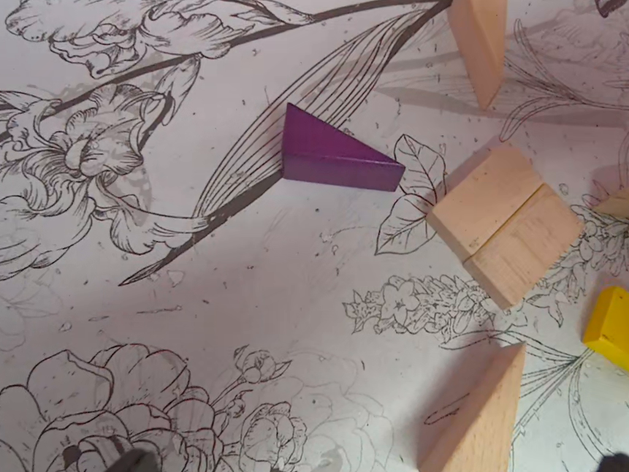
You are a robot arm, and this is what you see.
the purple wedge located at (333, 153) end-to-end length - 5.6 cm
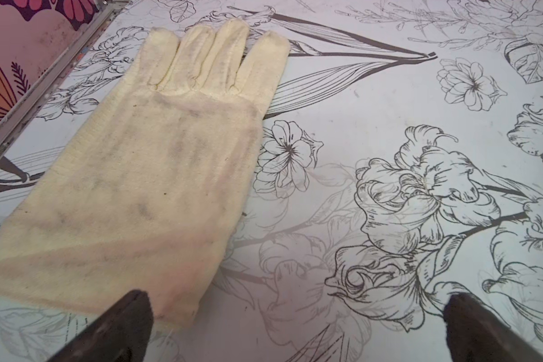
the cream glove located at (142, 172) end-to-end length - 23.8 cm
